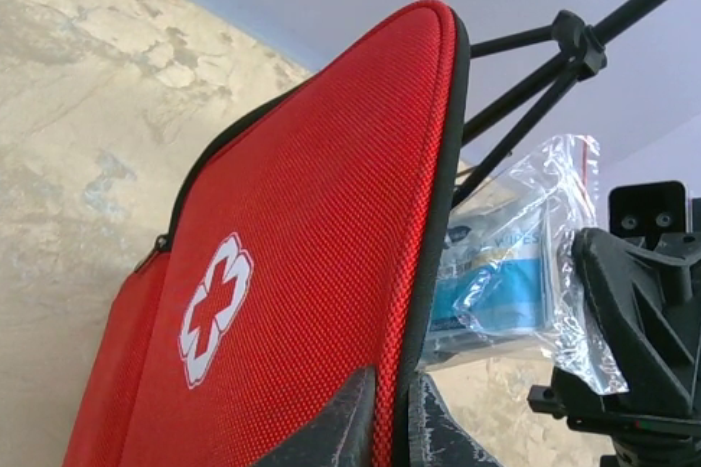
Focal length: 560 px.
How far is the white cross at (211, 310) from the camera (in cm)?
22.8
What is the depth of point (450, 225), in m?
0.195
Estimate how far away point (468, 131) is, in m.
0.556
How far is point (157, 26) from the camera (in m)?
0.532
